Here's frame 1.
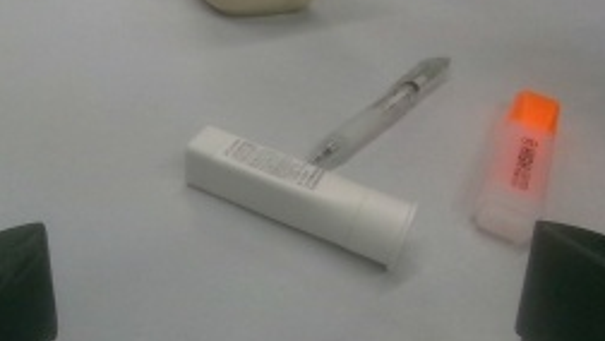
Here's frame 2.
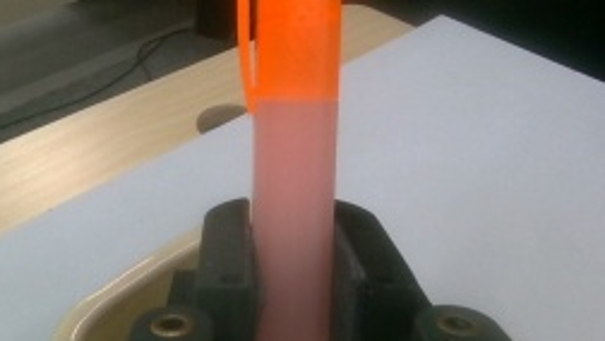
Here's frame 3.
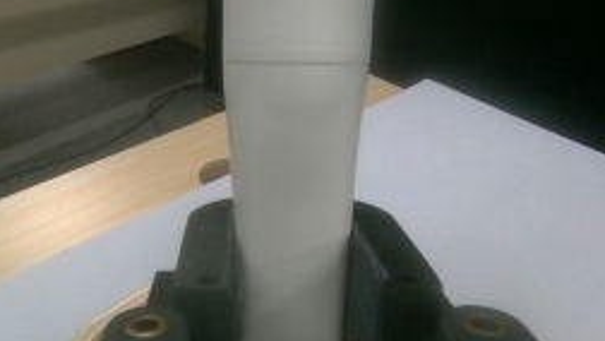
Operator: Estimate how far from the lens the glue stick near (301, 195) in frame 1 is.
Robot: about 7.5 inches
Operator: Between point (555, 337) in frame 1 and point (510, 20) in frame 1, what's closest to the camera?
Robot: point (555, 337) in frame 1
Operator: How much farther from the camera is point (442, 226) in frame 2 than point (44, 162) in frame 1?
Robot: 4.0 inches
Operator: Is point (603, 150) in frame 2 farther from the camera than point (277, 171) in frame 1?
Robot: yes
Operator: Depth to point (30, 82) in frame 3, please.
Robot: about 70.8 inches
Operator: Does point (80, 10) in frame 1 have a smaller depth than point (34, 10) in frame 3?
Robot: yes
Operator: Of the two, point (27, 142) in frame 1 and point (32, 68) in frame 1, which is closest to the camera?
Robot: point (27, 142) in frame 1
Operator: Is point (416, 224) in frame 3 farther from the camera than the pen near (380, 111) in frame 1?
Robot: yes
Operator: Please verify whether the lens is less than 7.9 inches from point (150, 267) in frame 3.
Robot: no
